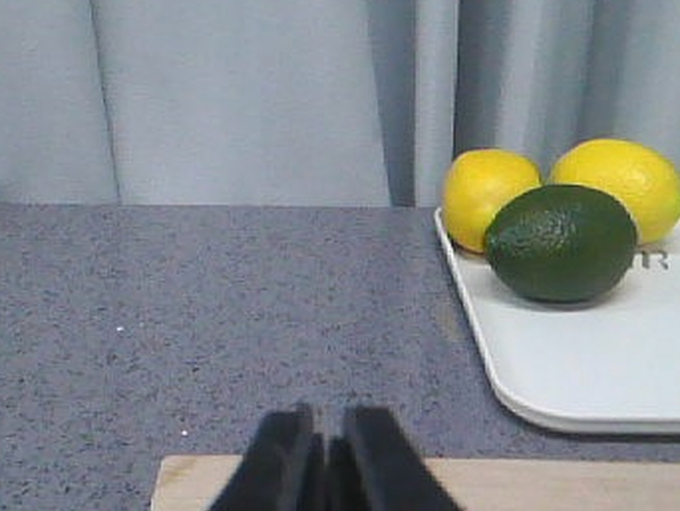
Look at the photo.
> How far is point (26, 382) from me, looking through this camera?
1) 26.1 inches
2) 12.6 inches
3) 37.6 inches
4) 18.1 inches
4
> Note to self: check how much farther point (504, 219) is from the camera than point (16, 462).
1) 2.6 inches
2) 3.7 inches
3) 5.2 inches
4) 7.3 inches
3
> If I'm looking through this camera, how far away is point (221, 382)?
1) 32.1 inches
2) 56.1 inches
3) 18.4 inches
4) 10.5 inches
3
> Point (466, 56) vs point (599, 315), which is nearer the lens?
1) point (466, 56)
2) point (599, 315)
2
> How far into the scene is point (635, 56), counting from the camera?
1) 47.1 inches
2) 27.3 inches
3) 81.4 inches
2
> How far apart are point (16, 462) and point (504, 219) in real space, point to point?
1) 11.0 inches
2) 17.8 inches
1
> I'd like to know the distance between point (221, 382) and point (466, 56).
1) 12.7 inches
2) 20.0 inches
1
